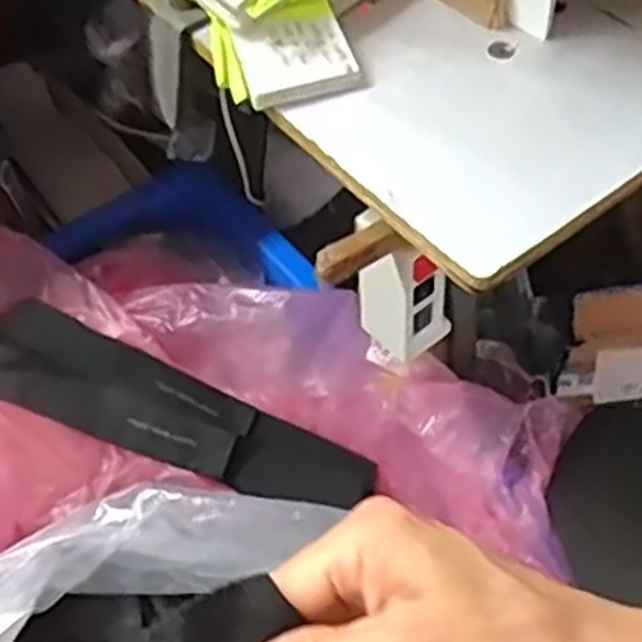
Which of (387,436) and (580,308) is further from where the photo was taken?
(580,308)

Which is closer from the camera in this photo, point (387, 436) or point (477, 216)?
point (477, 216)

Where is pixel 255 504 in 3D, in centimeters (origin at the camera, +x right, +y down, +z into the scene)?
(-4.1, 11.5, 55.2)

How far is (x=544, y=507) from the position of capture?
0.589 meters

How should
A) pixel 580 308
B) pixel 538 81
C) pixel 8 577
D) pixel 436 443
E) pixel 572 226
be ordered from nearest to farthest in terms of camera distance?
pixel 572 226 → pixel 538 81 → pixel 8 577 → pixel 436 443 → pixel 580 308

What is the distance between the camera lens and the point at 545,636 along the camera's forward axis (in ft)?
0.843

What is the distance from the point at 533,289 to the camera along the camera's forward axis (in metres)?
0.854

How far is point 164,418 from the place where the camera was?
649mm

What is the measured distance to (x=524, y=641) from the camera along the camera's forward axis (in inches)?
10.03

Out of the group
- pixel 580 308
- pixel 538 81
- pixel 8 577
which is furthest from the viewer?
pixel 580 308

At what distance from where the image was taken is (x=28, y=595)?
0.550 metres

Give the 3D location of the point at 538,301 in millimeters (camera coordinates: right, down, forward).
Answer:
(214, -20, 857)

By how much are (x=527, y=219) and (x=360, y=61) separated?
0.138m

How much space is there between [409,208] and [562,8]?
186 millimetres

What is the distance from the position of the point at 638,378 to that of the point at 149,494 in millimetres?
581

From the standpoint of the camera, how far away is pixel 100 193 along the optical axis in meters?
0.914

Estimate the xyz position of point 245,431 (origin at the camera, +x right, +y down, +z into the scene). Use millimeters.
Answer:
(-57, 83, 663)

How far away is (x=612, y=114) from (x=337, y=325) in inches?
10.73

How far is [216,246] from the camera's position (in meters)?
0.809

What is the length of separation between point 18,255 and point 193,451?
20.1 centimetres

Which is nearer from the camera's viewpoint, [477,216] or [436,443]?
[477,216]

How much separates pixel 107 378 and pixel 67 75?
1.621 feet

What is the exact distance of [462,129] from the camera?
0.451 metres
